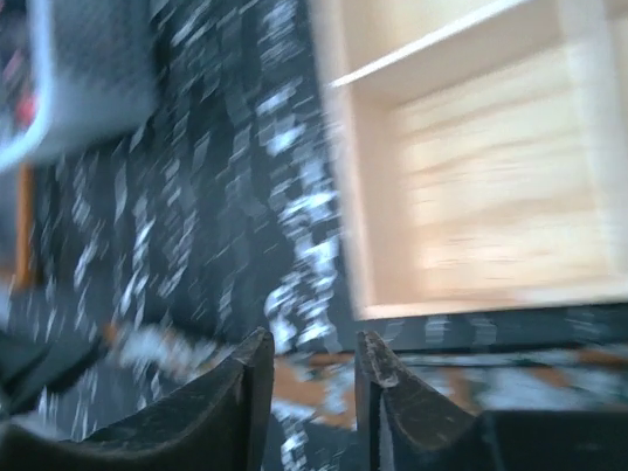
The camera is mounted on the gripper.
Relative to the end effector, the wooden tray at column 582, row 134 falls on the right.
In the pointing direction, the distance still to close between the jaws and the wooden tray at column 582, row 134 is 0.100 m.
